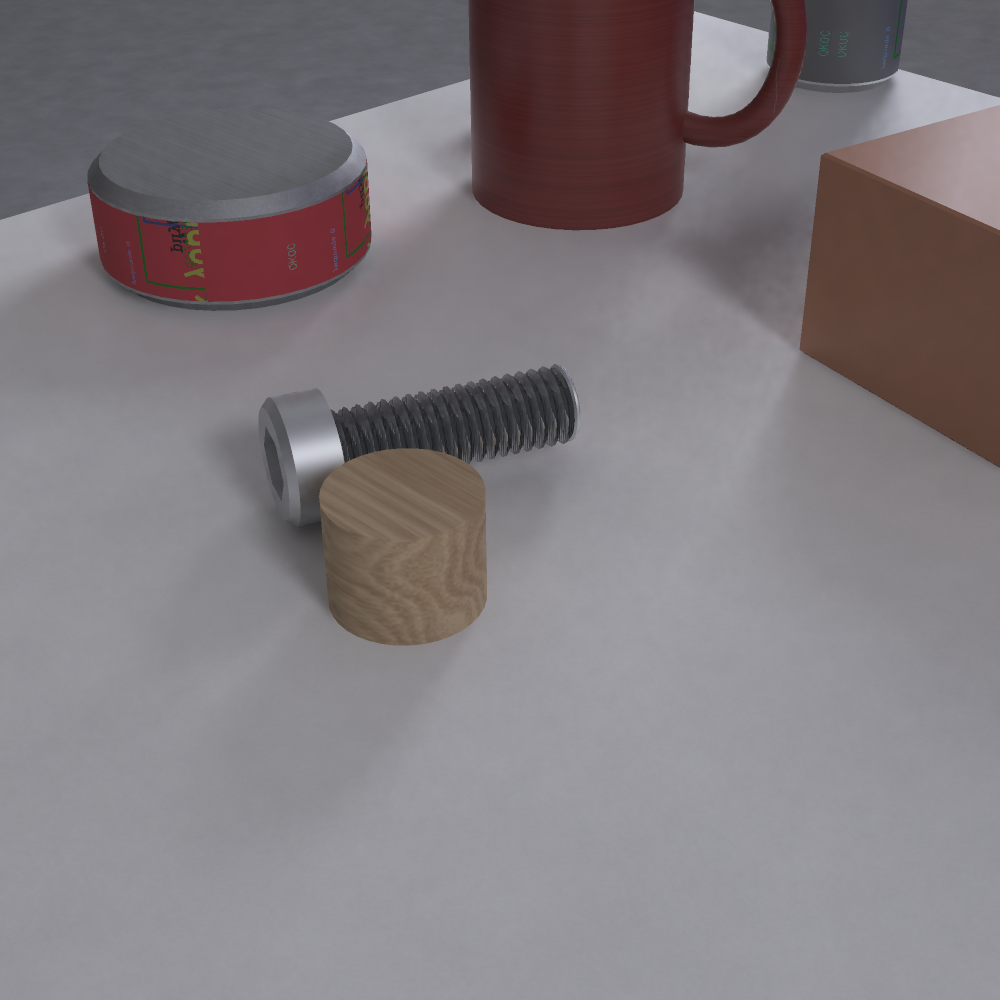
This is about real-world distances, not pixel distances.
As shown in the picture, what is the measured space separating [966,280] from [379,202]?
22.3cm

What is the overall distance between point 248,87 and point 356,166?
2.98 m

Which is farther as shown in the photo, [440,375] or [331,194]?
[331,194]

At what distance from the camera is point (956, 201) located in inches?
14.83

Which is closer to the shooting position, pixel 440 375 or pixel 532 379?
pixel 532 379

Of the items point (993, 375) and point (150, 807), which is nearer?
point (150, 807)

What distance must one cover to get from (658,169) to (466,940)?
0.31m

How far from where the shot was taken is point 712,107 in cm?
60.4

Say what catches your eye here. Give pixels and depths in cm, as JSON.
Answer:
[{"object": "cylinder", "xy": [404, 545], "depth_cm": 31.5}]

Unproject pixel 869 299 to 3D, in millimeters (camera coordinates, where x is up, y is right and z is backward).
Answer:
(53, 97, -406)

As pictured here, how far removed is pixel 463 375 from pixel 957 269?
0.438ft

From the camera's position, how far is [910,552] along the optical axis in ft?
1.17

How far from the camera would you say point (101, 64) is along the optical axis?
3437 millimetres

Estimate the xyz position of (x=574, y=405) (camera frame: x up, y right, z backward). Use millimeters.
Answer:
(23, 18, -375)

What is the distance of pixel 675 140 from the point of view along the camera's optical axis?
0.51 m

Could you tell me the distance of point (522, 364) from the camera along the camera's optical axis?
1.419 feet

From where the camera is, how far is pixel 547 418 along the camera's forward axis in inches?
14.74

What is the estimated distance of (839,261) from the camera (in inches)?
16.19
